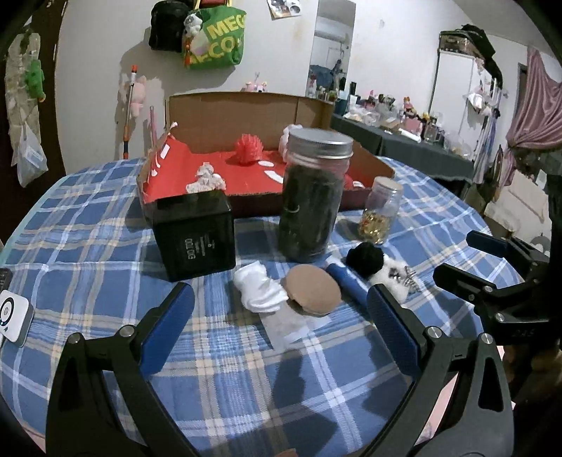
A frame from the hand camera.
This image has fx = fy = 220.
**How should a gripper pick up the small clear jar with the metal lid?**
Gently, around its sides, keeping it upright.

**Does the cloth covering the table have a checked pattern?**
Yes, the cloth has a checked pattern.

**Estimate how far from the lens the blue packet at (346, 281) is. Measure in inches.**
7.6

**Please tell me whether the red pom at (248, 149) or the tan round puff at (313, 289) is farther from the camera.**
red pom

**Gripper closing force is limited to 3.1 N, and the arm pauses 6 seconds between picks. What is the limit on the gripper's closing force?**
3.1 N

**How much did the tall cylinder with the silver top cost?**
The photo can't tell us its price.

